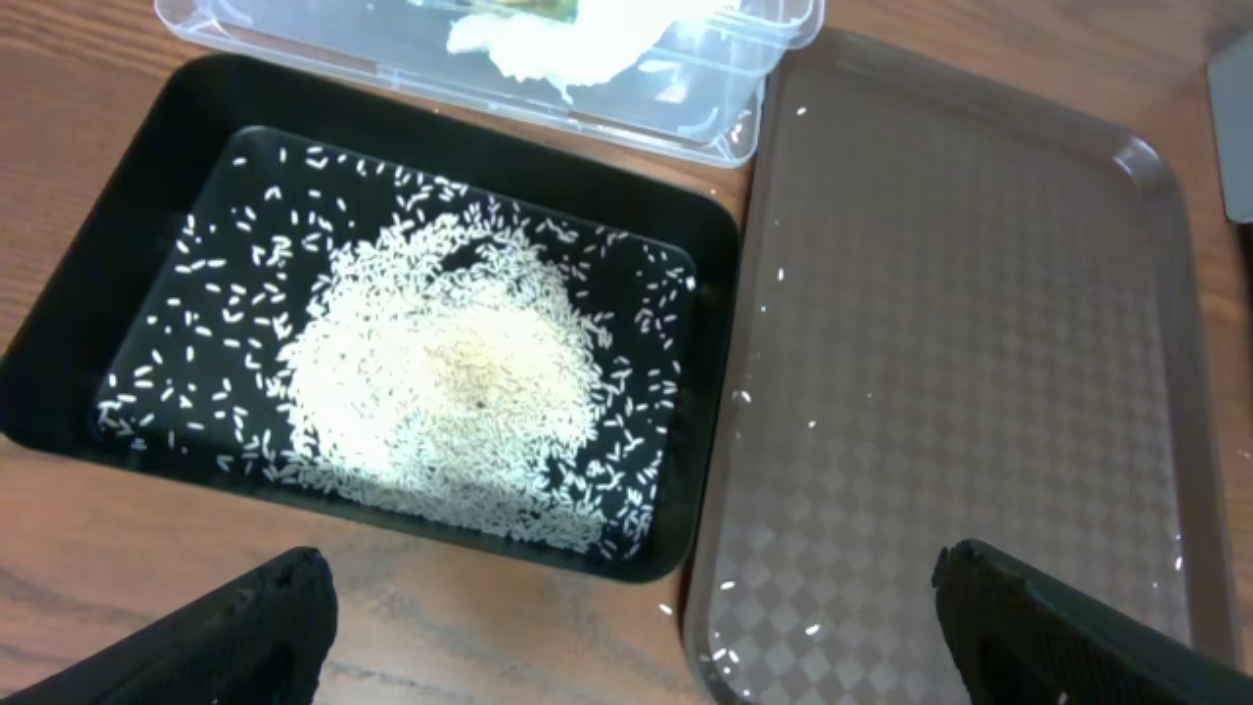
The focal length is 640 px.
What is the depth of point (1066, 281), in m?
0.400
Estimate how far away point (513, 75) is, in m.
0.341
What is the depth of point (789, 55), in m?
0.406
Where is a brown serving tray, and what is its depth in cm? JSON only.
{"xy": [964, 390], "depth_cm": 35.9}
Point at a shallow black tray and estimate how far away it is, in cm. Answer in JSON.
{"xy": [228, 94], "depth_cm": 30.0}
